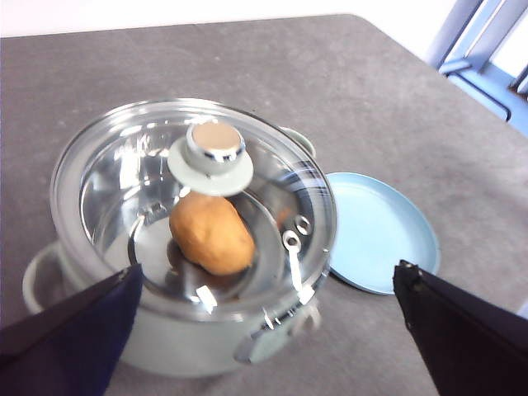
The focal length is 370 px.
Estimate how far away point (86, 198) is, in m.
0.312
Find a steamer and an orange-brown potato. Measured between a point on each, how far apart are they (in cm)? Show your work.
Steamer: pixel (182, 248), depth ~ 37.1 cm
Orange-brown potato: pixel (212, 233), depth ~ 34.8 cm
Offset across the image ~ 3.7 cm
Depth offset = 37.1 - 34.8 = 2.3 cm
Straight-line distance = sqrt(offset across the image**2 + depth offset**2) = sqrt(3.7**2 + 2.3**2) = 4.4 cm
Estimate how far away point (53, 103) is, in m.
0.541
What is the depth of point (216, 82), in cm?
68.2
